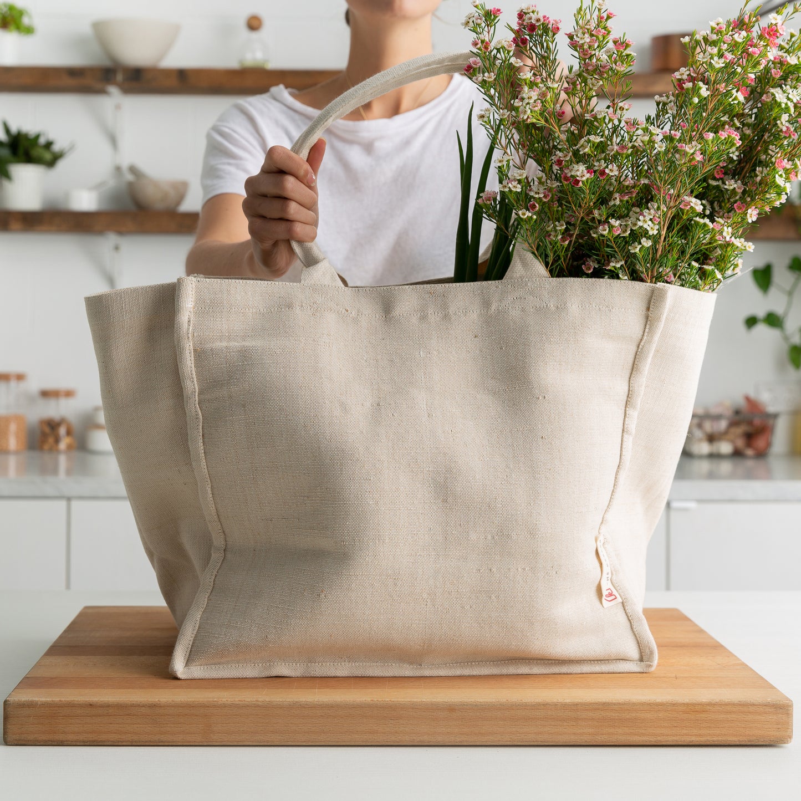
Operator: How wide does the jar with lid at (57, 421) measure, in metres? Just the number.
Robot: 0.074
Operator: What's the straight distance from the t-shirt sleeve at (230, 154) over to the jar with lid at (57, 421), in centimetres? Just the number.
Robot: 148.1
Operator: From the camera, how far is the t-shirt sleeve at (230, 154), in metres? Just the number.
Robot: 1.837
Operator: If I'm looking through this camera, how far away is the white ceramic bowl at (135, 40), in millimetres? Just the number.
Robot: 3030
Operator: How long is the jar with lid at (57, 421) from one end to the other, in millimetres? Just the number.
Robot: 140
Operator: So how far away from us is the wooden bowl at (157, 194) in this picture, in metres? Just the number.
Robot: 3.055
